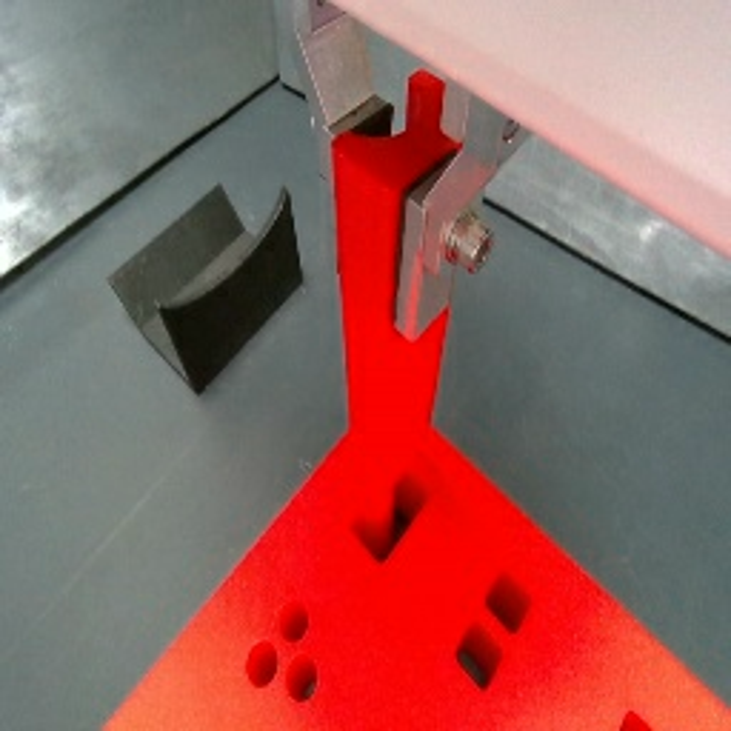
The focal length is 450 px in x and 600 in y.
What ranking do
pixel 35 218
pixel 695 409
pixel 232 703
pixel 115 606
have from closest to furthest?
pixel 232 703
pixel 115 606
pixel 695 409
pixel 35 218

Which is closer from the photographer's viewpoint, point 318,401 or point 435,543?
point 435,543

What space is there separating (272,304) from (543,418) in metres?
0.225

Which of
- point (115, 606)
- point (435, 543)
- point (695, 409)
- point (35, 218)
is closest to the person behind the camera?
point (435, 543)

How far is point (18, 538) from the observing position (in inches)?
11.91

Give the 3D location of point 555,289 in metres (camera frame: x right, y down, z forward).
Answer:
(0.169, -0.050, 0.380)

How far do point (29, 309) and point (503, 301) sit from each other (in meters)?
0.426

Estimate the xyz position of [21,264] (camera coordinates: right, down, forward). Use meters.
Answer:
(-0.322, -0.075, 0.425)

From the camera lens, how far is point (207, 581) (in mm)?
282

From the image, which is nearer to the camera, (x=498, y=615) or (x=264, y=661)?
(x=264, y=661)

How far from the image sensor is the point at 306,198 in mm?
457

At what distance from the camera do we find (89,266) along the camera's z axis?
430 mm

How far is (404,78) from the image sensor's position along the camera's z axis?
1.558 feet

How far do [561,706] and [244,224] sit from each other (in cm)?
38.9

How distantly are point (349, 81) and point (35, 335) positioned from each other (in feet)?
1.272

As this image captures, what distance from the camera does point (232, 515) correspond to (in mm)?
301

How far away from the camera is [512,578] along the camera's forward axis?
0.224m

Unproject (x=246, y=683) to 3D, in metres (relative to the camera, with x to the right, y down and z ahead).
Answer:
(-0.051, 0.111, 0.208)

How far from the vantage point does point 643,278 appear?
0.367 metres

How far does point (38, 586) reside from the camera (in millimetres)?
286

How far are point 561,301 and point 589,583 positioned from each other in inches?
8.05

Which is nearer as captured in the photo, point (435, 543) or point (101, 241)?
point (435, 543)

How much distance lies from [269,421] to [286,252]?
10.7 centimetres
